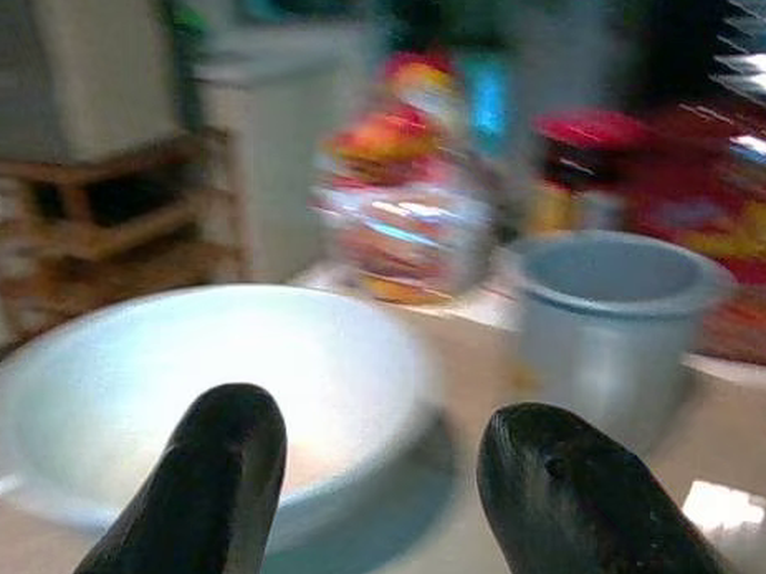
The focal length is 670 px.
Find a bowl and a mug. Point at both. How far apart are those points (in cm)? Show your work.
Bowl: at (171, 368), depth ≈ 29.0 cm
Mug: at (614, 318), depth ≈ 25.6 cm
Difference in the image plane ≈ 17.9 cm
Depth difference = 29.0 - 25.6 = 3.4 cm
Total distance = √(difference in the image plane² + depth difference²) = √(17.9² + 3.4²) = 18.2 cm
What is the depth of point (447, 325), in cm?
42.8
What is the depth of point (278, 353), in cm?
30.4
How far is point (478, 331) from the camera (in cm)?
41.8
